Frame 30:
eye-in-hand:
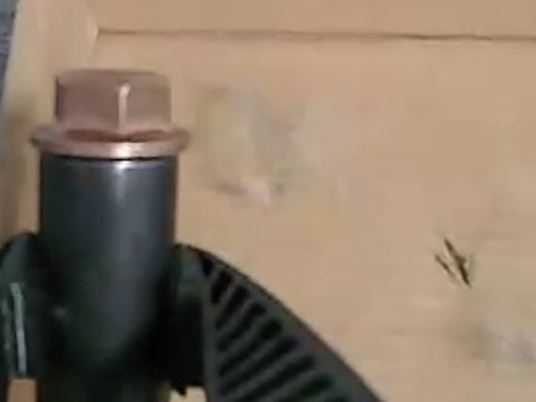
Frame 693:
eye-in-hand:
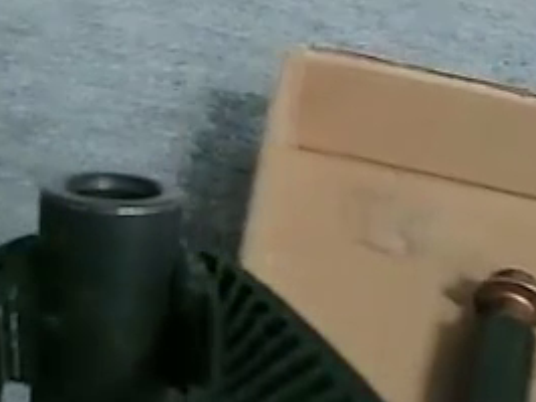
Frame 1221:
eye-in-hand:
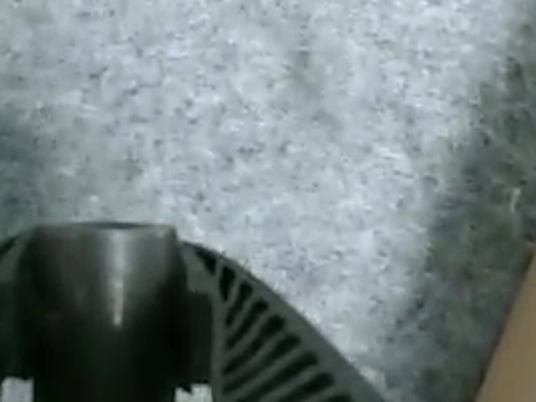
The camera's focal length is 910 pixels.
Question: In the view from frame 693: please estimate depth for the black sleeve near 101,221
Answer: 0.11 m

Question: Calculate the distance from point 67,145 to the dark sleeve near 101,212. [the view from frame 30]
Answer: 0.01 m

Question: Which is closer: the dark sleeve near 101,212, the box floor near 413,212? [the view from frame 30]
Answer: the dark sleeve

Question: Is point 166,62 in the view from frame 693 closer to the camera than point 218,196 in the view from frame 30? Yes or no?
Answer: no

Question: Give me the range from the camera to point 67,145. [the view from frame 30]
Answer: 0.10 m

